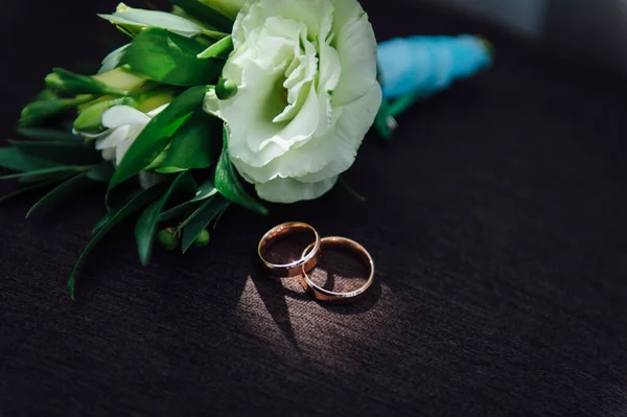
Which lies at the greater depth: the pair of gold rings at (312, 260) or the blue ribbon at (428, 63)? Probably the blue ribbon.
